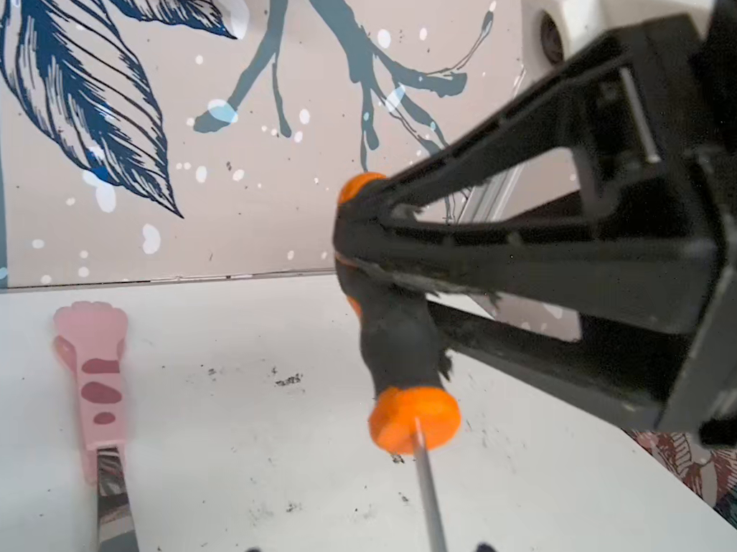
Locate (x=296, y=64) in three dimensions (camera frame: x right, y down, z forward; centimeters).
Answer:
(-7.1, -19.1, 47.4)

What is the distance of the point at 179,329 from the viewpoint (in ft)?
1.343

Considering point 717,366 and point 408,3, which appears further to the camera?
point 408,3

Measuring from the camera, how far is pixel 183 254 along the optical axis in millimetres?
495

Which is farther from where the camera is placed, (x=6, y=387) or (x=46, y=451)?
(x=6, y=387)

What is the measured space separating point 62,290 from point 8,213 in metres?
0.070

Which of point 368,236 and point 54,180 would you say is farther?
point 54,180

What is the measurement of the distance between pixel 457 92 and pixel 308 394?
1.325 feet

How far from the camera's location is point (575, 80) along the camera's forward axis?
11.0 cm

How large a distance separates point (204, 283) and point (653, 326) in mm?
447

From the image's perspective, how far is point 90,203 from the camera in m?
0.422

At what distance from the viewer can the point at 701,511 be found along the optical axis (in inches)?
17.98

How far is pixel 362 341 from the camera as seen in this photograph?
11.5 cm

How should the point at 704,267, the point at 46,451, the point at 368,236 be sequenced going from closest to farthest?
the point at 704,267, the point at 368,236, the point at 46,451

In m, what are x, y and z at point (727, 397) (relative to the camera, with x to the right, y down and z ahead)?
(0.081, 0.026, 0.109)

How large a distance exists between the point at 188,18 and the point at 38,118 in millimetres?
138

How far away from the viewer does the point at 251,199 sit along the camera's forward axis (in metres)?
0.518

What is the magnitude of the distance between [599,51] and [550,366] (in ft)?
0.221

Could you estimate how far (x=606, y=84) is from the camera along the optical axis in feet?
0.348

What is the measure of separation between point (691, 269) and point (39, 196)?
0.455 meters

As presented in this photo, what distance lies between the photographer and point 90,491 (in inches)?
10.63

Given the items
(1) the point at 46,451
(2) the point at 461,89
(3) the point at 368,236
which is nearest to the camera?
(3) the point at 368,236

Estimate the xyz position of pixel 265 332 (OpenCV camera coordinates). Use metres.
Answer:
(-0.096, 0.049, 0.446)
